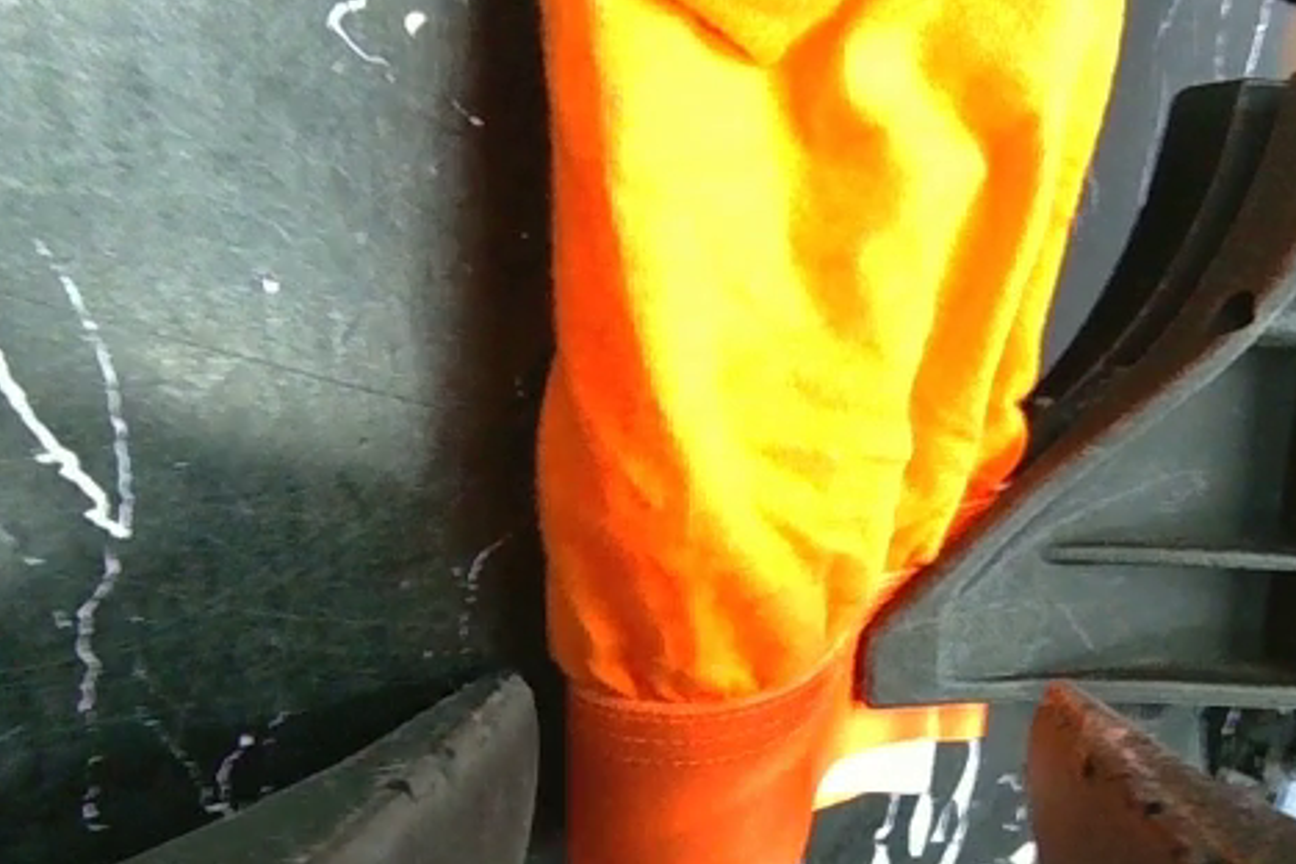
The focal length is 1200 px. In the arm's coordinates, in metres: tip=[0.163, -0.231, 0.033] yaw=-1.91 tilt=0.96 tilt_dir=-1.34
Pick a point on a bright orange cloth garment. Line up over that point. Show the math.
Bright orange cloth garment: pixel (832, 48)
Where the gripper would land: (765, 699)
Error right in the picture ≈ 0.012 m
Error up in the picture ≈ 0.075 m
Picture right, in the arm's axes = (cos(yaw), sin(yaw)) = (cos(-1.91), sin(-1.91)) = (-0.333, -0.943)
Picture up, in the arm's axes = (-sin(yaw), cos(yaw)) = (0.943, -0.333)
Move = error right × picture right + error up × picture up = 0.012 × (-0.333, -0.943) + 0.075 × (0.943, -0.333) = (0.067, -0.036) m
New position = tip + move = (0.163, -0.231) + (0.067, -0.036) = (0.230, -0.267) m
Length of the move = √(0.067² + (-0.036)²) = 0.076 m
Lined up to begin with (within 0.02 m)? 0.076 ≥ 0.02, so no
